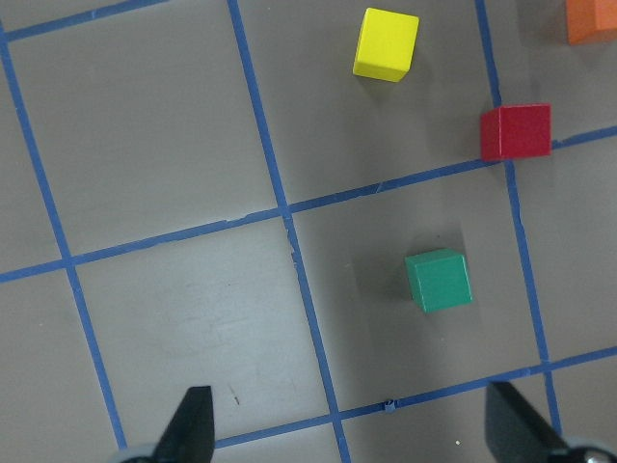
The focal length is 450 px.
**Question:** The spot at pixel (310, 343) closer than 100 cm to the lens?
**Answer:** Yes

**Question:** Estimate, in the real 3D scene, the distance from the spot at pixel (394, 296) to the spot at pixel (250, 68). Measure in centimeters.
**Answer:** 28.5 cm

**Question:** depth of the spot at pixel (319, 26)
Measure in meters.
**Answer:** 0.457 m

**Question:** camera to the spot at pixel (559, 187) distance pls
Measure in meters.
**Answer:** 0.477 m

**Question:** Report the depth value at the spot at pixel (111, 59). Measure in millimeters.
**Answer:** 459 mm

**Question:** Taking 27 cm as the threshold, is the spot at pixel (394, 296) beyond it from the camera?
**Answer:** Yes

